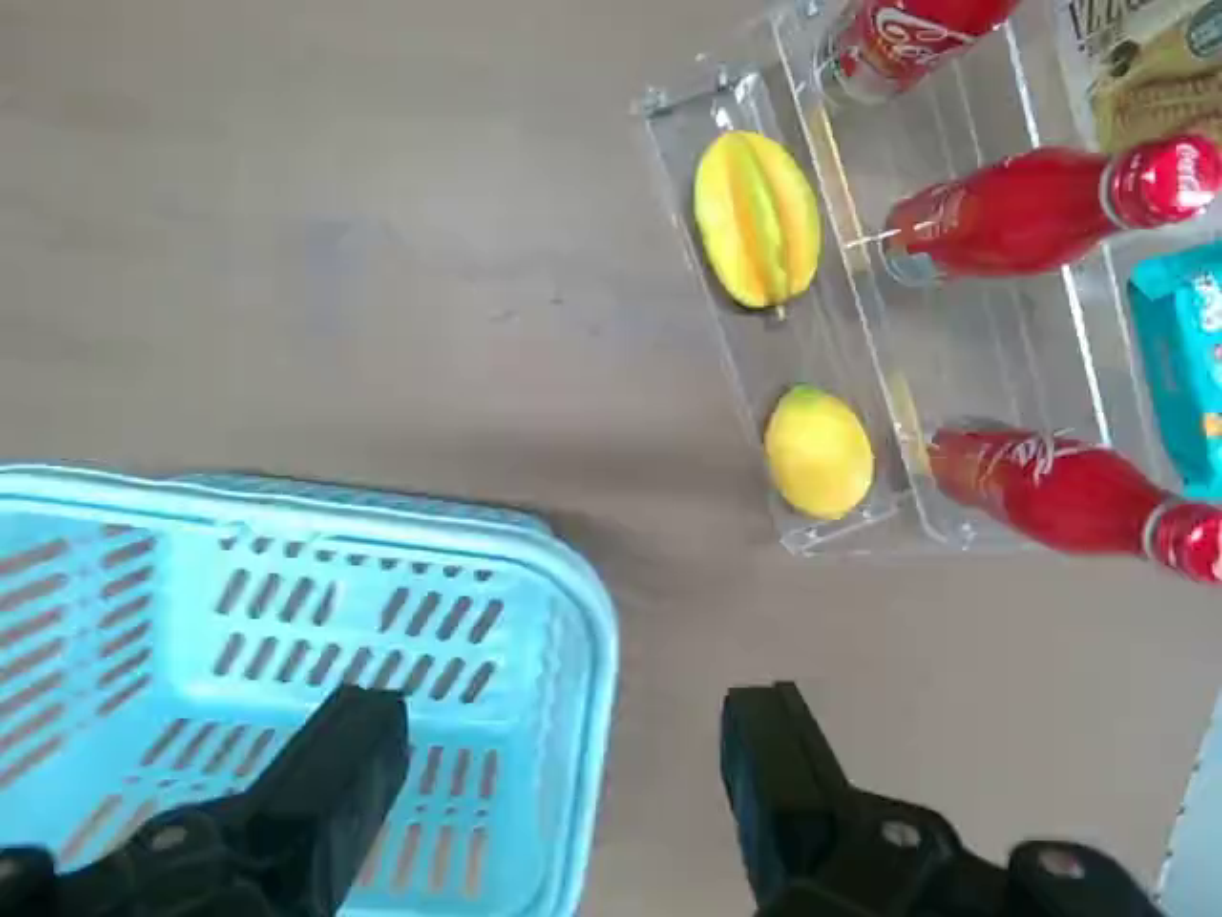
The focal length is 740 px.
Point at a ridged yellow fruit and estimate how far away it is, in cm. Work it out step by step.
Pixel: (755, 216)
Opposite edges: (757, 132), (757, 308)
Size in the image = 308 - 132 = 176 px
Real size ≈ 10.1 cm
Depth = focal length * real size / size in the image = 740 * 10.1 / 176 = 42.5 cm
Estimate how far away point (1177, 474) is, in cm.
36.0
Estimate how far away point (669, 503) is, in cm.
51.6
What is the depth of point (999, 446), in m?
0.368
